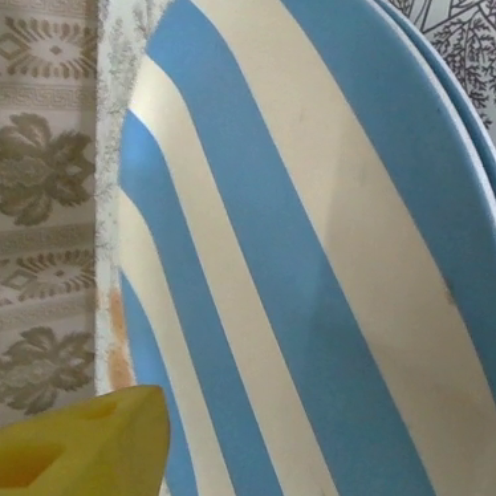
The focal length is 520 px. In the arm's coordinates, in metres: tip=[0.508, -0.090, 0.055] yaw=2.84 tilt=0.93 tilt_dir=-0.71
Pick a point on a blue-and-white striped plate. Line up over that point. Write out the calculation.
Blue-and-white striped plate: pixel (318, 279)
Where the gripper would land: (388, 383)
Gap right in the picture ≈ -0.022 m
Gap up in the picture ≈ 0.017 m
Picture right, in the arm's axes = (cos(yaw), sin(yaw)) = (cos(2.84), sin(2.84)) = (-0.955, 0.297)
Picture up, in the arm's axes = (-sin(yaw), cos(yaw)) = (-0.297, -0.955)
Move = gap right · picture right + gap up · picture up = -0.022 · (-0.955, 0.297) + 0.017 · (-0.297, -0.955) = (0.016, -0.023) m
Goal = tip + move = (0.508, -0.090) + (0.016, -0.023) = (0.524, -0.113) m
Distance to move = √(0.016² + (-0.023)²) = 0.028 m
Lined up to begin with (within 0.02 m)? 0.028 ≥ 0.02, so no
